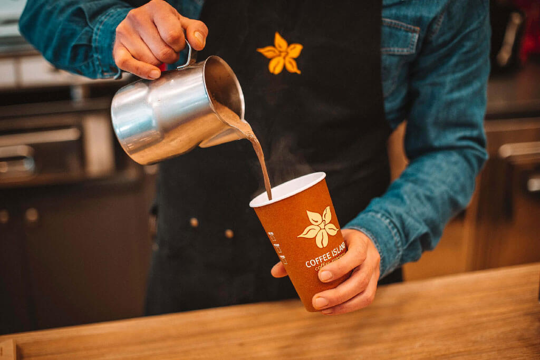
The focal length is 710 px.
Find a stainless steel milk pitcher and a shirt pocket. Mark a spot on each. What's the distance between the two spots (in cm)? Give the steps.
Stainless steel milk pitcher: pixel (177, 110), depth ≈ 76.2 cm
Shirt pocket: pixel (396, 50), depth ≈ 95.3 cm
Offset in the image plane ≈ 28.5 cm
Depth offset = 95.3 − 76.2 = 19.1 cm
Straight-line distance = √(offset in the image plane² + depth offset²) = √(28.5² + 19.1²) = 34.3 cm
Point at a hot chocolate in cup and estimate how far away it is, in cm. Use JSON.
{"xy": [302, 231], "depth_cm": 73.1}
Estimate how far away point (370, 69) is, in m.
0.961
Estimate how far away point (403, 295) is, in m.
0.908
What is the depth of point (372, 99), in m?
0.983
